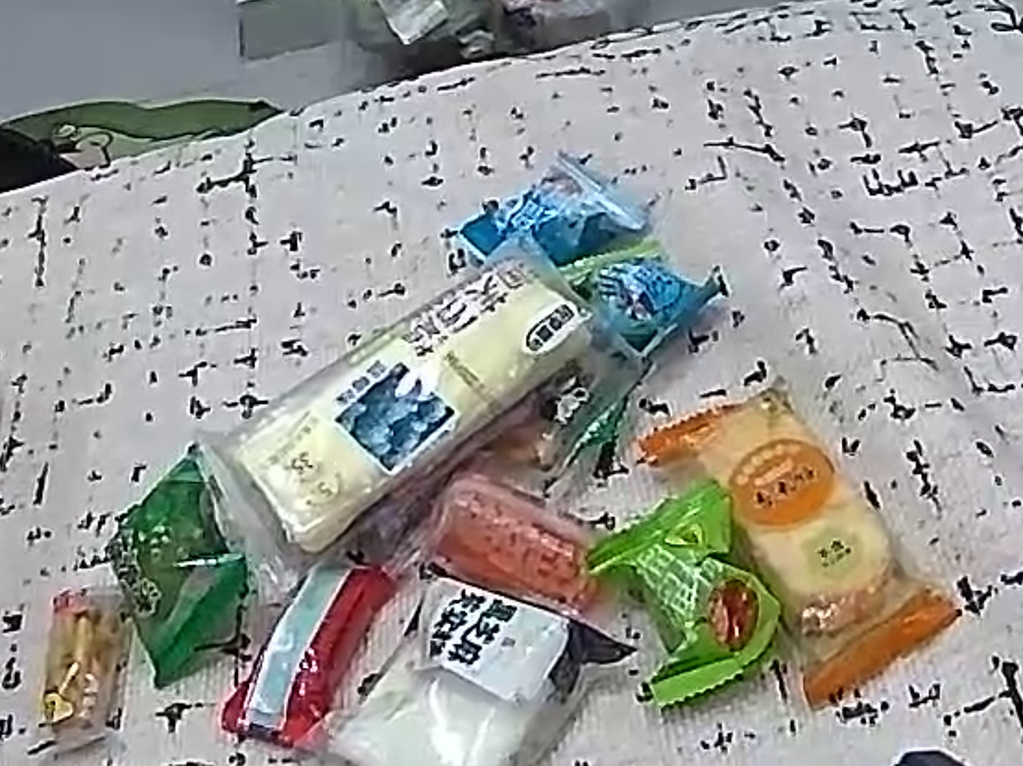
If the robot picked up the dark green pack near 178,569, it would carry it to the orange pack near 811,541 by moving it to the right in the frame.
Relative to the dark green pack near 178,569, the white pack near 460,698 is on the right in the image.
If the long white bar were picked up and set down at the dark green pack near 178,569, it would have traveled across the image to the left.
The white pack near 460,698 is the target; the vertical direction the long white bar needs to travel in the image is down.
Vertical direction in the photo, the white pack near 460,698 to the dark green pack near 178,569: up.
